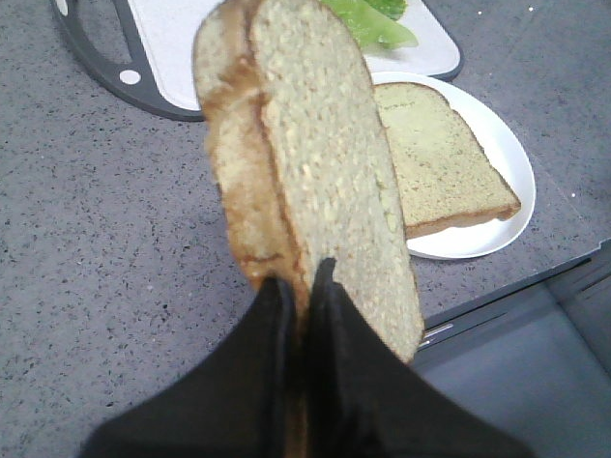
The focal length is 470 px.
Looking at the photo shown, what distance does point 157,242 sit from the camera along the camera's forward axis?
0.31m

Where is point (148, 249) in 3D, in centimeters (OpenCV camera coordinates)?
(-10.1, 1.3, 30.7)

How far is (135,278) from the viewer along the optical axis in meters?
0.30

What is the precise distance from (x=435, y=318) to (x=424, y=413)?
0.28 m

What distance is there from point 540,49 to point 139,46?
16.63 inches

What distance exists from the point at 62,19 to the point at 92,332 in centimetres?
24.3

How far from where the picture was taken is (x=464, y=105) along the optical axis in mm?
420

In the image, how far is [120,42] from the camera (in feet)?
1.28

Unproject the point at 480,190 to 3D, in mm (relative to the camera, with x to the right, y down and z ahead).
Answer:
(134, -29, 363)

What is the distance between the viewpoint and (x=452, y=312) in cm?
34.1

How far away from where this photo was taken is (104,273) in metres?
0.29

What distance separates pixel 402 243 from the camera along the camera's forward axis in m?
0.18

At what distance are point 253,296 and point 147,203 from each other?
97 millimetres

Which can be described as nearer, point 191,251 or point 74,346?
point 74,346

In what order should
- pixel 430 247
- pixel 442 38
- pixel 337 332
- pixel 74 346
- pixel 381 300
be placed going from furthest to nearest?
pixel 442 38 > pixel 430 247 > pixel 74 346 > pixel 381 300 > pixel 337 332

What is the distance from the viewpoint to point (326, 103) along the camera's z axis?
0.14 meters

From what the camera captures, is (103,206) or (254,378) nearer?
(254,378)

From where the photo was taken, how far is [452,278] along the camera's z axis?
0.34 m

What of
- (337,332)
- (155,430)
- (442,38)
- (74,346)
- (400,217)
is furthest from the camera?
(442,38)

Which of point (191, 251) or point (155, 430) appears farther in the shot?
point (191, 251)

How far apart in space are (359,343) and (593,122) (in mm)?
495

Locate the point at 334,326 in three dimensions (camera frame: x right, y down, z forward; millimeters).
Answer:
(5, 18, 91)

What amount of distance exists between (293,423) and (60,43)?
0.38 metres
